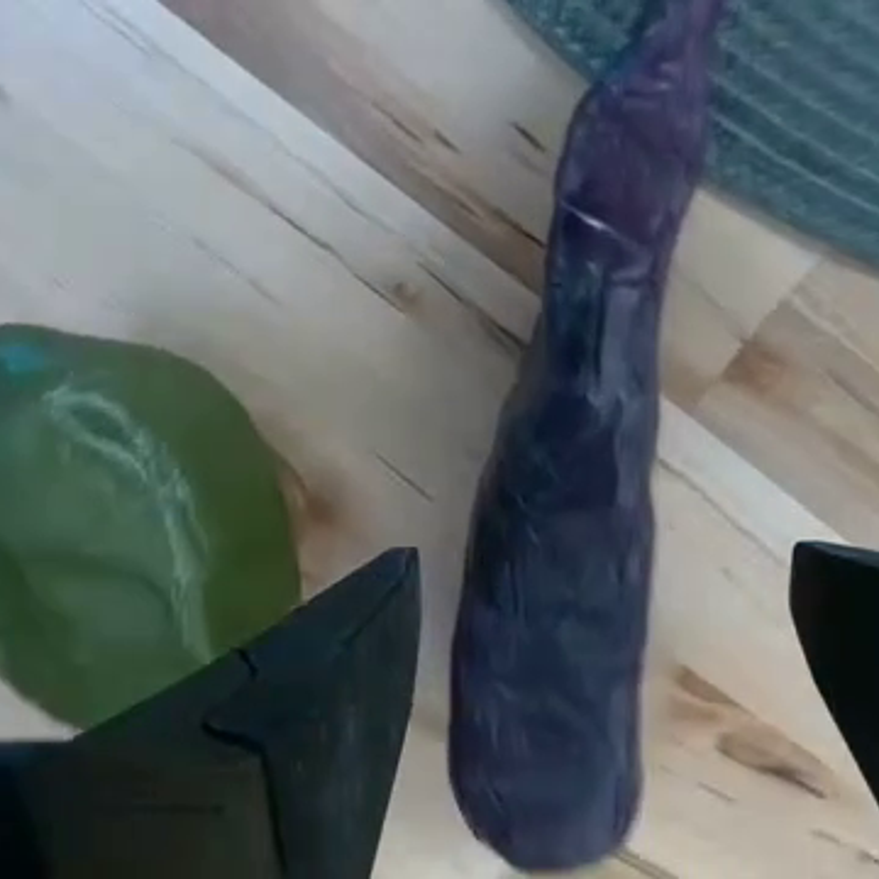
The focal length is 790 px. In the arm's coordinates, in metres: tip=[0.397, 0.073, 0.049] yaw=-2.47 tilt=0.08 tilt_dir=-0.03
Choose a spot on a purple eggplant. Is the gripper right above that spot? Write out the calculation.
Purple eggplant: pixel (572, 538)
Where the gripper would land: (611, 516)
Offset right in the image ≈ -0.006 m
Offset up in the image ≈ -0.003 m
Image right, in the arm's axes = (cos(yaw), sin(yaw)) = (cos(-2.47), sin(-2.47)) = (-0.783, -0.622)
Image up, in the arm's axes = (-sin(yaw), cos(yaw)) = (0.622, -0.783)
Move = offset right * image right + offset up * image up = -0.006 * (-0.783, -0.622) + (-0.003) * (0.622, -0.783) = (0.003, 0.006) m
Goal = tip + move = (0.397, 0.073) + (0.003, 0.006) = (0.400, 0.079) m
Distance to move = sqrt(0.003^2 + 0.006^2) = 0.007 m
Lined up (within 0.02 m)? 0.007 < 0.02, so yes
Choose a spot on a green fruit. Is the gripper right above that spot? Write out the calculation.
Green fruit: pixel (108, 528)
Where the gripper would land: (611, 516)
Offset right in the image ≈ -0.076 m
Offset up in the image ≈ 0.002 m
Image right, in the arm's axes = (cos(yaw), sin(yaw)) = (cos(-2.47), sin(-2.47)) = (-0.783, -0.622)
Image up, in the arm's axes = (-sin(yaw), cos(yaw)) = (0.622, -0.783)
Move = offset right * image right + offset up * image up = -0.076 * (-0.783, -0.622) + 0.002 * (0.622, -0.783) = (0.061, 0.046) m
Goal = tip + move = (0.397, 0.073) + (0.061, 0.046) = (0.458, 0.119) m
Distance to move = sqrt(0.061^2 + 0.046^2) = 0.076 m
Lined up (within 0.02 m)? 0.076 >= 0.02, so no
